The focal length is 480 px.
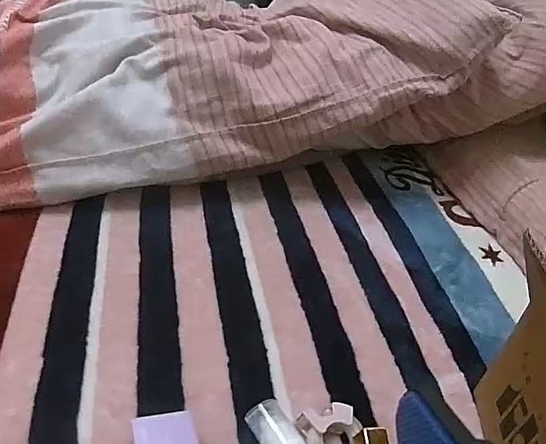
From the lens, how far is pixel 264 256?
45.4 cm

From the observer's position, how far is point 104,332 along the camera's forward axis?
33.6 centimetres

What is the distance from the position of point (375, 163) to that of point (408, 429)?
1.919 feet

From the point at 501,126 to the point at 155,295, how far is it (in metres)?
0.56

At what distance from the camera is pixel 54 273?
0.38m

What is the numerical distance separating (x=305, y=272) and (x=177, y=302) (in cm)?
12.8

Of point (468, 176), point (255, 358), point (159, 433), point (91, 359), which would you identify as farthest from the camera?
point (468, 176)

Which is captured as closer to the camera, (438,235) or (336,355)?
(336,355)

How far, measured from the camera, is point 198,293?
395 mm

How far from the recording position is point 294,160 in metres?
0.61

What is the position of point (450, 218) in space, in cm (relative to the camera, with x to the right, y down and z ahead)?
(22.6, -0.6, 57.5)

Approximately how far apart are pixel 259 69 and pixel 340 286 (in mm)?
254

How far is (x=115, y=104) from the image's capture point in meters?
0.46

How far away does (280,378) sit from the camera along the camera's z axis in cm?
33.7

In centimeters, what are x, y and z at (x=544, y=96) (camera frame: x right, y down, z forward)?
(38.0, -17.4, 56.5)

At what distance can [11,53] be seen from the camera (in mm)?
426

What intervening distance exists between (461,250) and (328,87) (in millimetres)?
237

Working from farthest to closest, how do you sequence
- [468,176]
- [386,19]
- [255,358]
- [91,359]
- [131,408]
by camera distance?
[468,176] > [386,19] > [255,358] > [91,359] > [131,408]

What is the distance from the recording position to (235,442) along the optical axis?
0.29m

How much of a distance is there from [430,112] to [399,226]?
0.16 meters

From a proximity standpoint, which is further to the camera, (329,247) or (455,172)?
(455,172)

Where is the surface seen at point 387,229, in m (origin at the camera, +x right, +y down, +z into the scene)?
(0.132, 0.008, 0.533)

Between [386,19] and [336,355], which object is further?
[386,19]
